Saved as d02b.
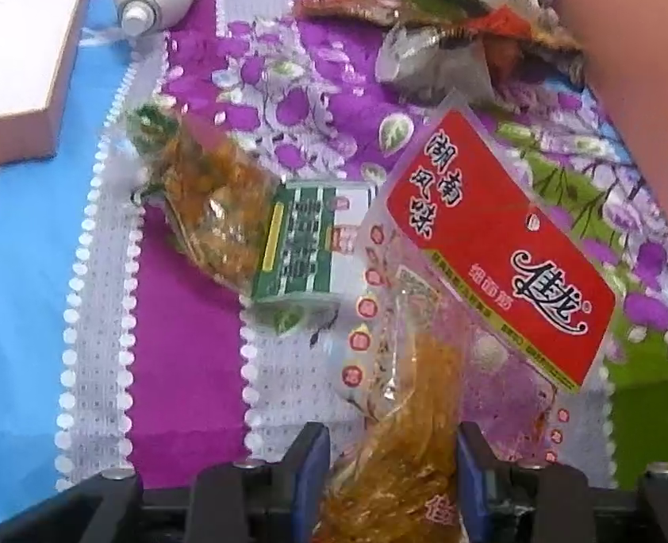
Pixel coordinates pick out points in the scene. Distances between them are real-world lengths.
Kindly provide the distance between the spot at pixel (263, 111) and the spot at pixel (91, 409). 208 millimetres.
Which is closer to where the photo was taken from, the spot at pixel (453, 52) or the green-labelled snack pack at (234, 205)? The green-labelled snack pack at (234, 205).
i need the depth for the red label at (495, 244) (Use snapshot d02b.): 190 millimetres.
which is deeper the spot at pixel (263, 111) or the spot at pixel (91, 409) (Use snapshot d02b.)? The spot at pixel (263, 111).
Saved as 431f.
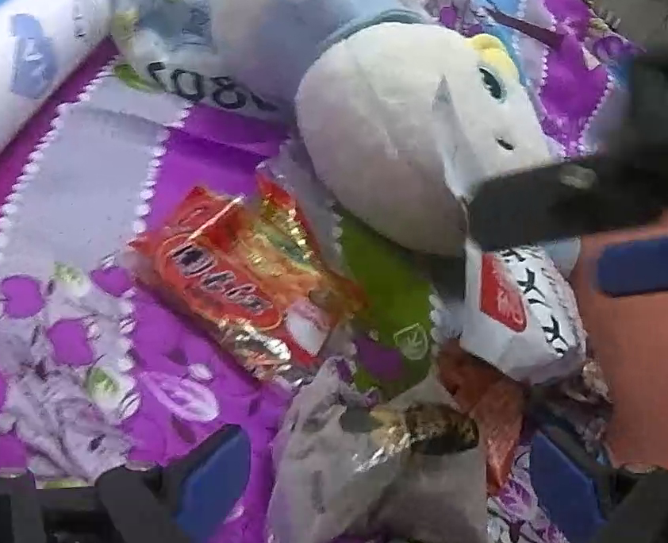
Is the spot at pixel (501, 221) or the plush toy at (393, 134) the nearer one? The spot at pixel (501, 221).
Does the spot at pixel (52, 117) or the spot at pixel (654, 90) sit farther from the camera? The spot at pixel (52, 117).
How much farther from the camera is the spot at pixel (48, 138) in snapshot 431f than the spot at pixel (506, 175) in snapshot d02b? 70 millimetres.
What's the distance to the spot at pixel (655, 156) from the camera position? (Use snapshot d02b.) 342 millimetres.
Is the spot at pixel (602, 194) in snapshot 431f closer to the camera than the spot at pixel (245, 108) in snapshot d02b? Yes.
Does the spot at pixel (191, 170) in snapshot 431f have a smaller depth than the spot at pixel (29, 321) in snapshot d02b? No.
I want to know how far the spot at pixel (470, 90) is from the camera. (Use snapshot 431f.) 254 millimetres.
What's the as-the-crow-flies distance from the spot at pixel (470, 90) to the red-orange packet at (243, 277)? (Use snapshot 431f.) 129 millimetres.
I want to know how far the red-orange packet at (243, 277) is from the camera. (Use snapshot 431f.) 238 millimetres.
